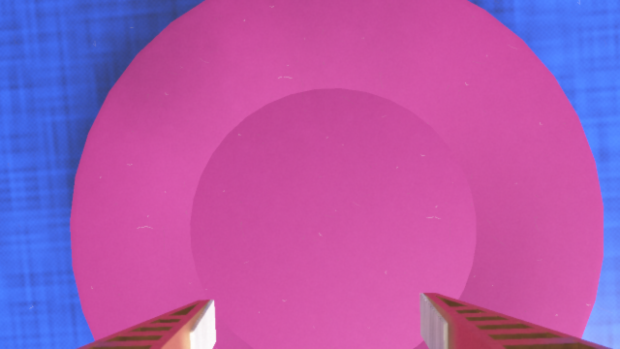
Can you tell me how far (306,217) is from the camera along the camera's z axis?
21.5 centimetres

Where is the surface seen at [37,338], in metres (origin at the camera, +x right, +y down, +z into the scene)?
(-0.145, 0.087, 0.226)

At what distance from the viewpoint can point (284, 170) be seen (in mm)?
214

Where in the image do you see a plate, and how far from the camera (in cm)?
[335,176], 21.4 cm

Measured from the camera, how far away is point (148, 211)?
0.211m

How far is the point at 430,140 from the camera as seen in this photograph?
0.212 meters

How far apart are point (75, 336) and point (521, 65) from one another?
262mm

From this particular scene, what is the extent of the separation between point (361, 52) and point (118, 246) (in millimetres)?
152

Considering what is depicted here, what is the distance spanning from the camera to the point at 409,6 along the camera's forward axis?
7.75 inches

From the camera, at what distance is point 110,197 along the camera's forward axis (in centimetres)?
20.6

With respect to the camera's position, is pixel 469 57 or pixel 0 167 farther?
pixel 0 167

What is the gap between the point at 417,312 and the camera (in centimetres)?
21.6

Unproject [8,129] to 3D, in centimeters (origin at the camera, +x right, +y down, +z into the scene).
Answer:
(-15.7, -2.3, 22.1)

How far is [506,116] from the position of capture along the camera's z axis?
7.94 inches

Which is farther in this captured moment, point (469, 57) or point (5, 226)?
point (5, 226)

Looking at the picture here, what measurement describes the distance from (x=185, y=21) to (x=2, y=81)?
0.106 metres

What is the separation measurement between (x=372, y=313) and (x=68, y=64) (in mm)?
202
